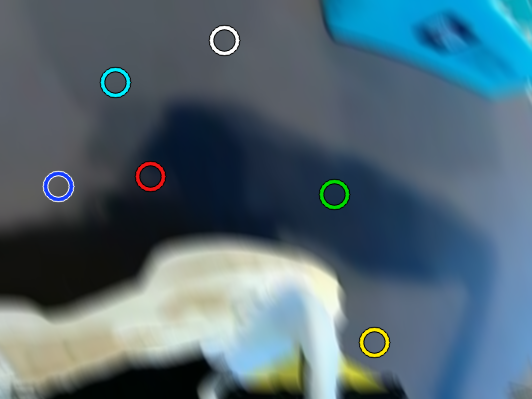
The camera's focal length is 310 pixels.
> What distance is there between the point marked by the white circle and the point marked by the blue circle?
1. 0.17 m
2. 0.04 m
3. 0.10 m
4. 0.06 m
1.
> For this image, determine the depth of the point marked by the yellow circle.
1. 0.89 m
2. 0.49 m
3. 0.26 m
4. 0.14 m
3.
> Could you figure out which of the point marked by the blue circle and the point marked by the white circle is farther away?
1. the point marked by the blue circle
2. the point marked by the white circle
2.
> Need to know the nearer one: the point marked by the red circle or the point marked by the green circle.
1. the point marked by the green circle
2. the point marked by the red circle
2.
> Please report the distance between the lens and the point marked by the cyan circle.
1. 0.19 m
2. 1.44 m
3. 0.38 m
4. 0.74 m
1.
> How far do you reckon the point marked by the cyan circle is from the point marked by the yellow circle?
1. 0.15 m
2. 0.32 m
2.
